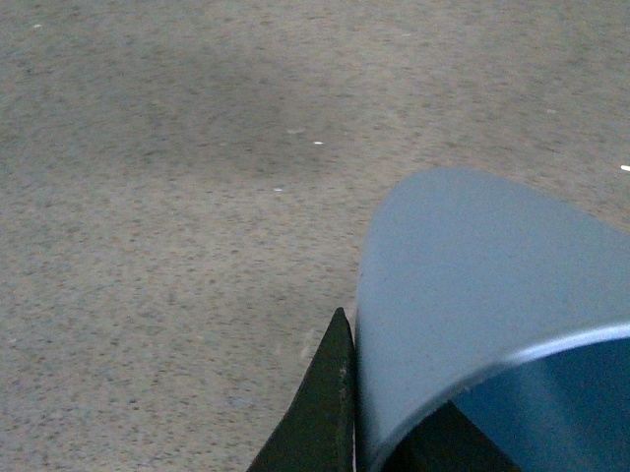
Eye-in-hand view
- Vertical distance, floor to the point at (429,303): 0.192 meters
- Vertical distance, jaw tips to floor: 0.162 meters
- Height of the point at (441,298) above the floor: 0.193 meters
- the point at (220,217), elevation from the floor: 0.000 meters
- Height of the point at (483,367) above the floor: 0.209 meters
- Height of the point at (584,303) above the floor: 0.209 meters
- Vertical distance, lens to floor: 0.265 meters
